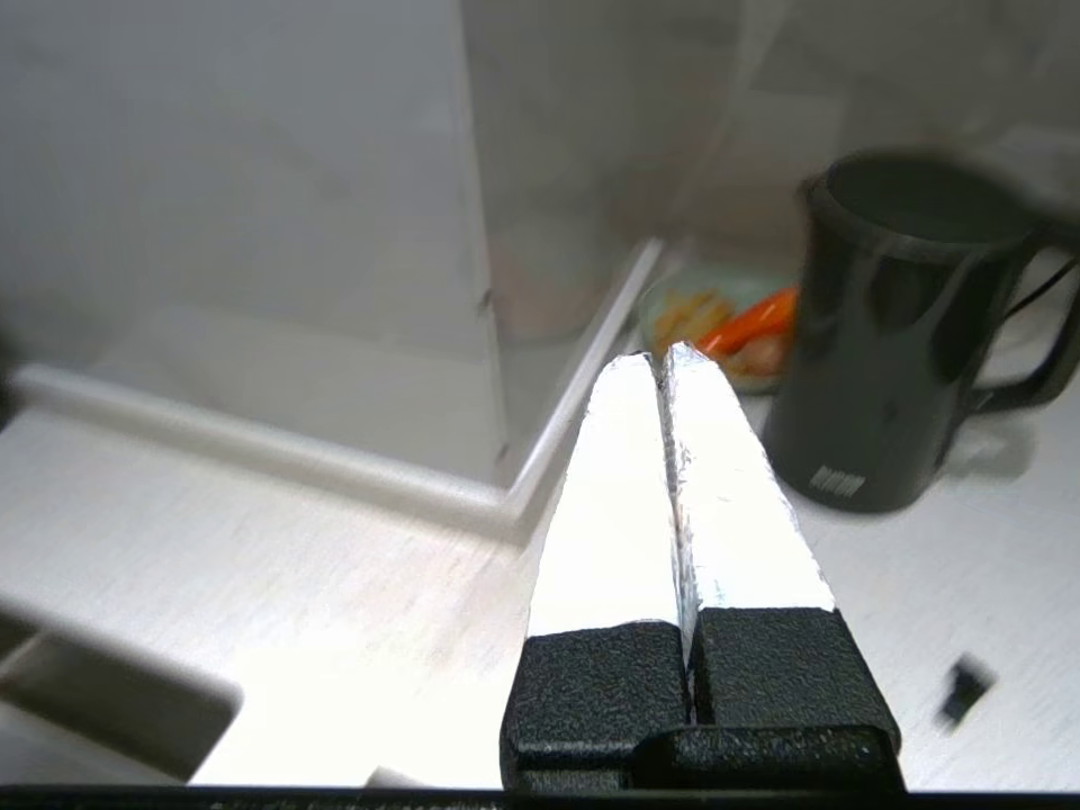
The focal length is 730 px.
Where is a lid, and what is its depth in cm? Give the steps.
Position in the image: (912, 192)
Edge pixels: (826, 175), (1034, 220)
Span in the image = √((1034 − 826)² + (220 − 175)²) = 213 px
True span ≈ 12.2 cm
Distance = focal length × true span / span in the image = 730 × 12.2 / 213 = 41.8 cm
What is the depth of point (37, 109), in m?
0.38
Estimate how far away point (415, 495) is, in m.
0.55
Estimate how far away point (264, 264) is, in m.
0.43
